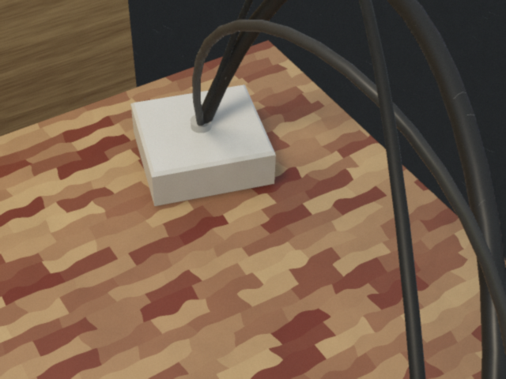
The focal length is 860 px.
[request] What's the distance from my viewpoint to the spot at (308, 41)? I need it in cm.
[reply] ~31.6 centimetres
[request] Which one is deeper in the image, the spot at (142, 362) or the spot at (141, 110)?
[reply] the spot at (141, 110)
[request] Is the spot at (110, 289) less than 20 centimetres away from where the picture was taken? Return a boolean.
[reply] false
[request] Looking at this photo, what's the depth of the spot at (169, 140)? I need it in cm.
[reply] ~54.5 centimetres
